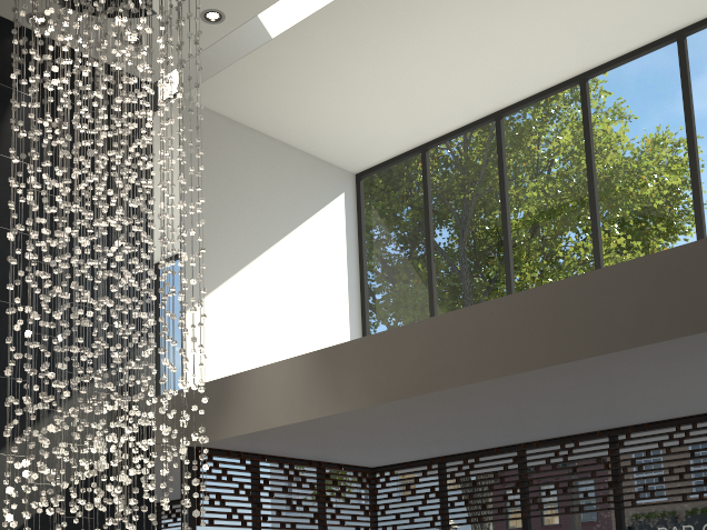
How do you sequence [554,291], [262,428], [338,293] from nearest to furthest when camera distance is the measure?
1. [554,291]
2. [262,428]
3. [338,293]

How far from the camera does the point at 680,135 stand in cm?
807

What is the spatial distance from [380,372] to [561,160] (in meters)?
3.23

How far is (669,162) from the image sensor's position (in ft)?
26.5

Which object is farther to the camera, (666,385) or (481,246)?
(481,246)

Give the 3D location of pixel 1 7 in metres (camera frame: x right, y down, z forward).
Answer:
(-2.62, -1.88, 7.55)

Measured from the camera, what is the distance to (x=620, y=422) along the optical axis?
7.47 meters

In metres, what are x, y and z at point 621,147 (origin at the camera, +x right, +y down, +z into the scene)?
(2.23, -0.94, 8.41)

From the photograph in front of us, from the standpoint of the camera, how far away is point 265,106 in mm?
9077

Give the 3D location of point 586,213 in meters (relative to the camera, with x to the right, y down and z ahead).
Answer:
(1.98, -0.41, 8.47)

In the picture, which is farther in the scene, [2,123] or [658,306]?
[2,123]

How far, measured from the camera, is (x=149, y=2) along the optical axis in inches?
275

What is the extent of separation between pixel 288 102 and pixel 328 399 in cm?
330

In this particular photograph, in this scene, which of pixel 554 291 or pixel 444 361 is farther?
pixel 444 361

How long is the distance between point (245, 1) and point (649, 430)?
177 inches

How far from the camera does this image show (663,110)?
823 centimetres

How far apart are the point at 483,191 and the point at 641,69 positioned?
5.57 feet

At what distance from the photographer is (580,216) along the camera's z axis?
850 cm

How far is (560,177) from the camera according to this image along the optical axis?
28.7 feet

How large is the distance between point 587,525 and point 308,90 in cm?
446

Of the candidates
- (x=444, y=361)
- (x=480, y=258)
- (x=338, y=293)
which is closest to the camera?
(x=444, y=361)

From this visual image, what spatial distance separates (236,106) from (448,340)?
3813mm

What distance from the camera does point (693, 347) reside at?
535 cm
